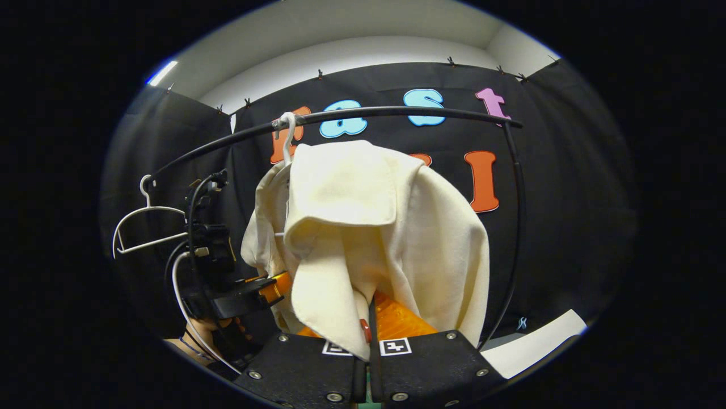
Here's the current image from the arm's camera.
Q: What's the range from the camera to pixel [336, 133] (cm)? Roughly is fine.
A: It's roughly 80 cm from the lens.
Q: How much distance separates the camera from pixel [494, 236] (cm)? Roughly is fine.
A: Roughly 70 cm.
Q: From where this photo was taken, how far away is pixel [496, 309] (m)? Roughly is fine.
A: About 0.74 m from the camera.
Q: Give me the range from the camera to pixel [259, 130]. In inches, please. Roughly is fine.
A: About 8 in from the camera.
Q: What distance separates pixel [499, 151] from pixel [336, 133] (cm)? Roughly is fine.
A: Somewhere around 80 cm.
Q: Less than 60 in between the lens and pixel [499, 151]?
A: yep
